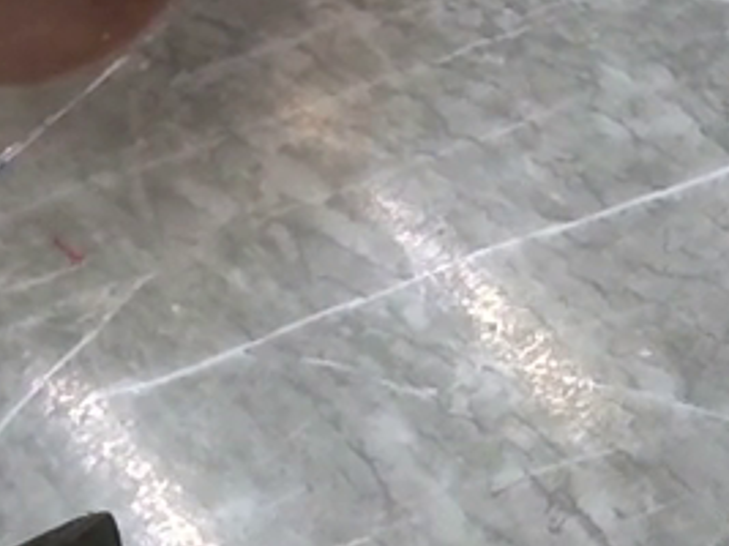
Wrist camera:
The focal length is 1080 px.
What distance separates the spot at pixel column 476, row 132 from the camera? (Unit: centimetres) 37.0 cm
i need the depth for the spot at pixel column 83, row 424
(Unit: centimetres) 36.7 cm
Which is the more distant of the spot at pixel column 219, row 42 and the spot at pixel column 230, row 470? The spot at pixel column 219, row 42
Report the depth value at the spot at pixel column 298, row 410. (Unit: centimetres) 34.9 cm
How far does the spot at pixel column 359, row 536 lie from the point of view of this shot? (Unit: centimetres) 32.9 cm
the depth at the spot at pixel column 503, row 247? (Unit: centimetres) 35.3 cm
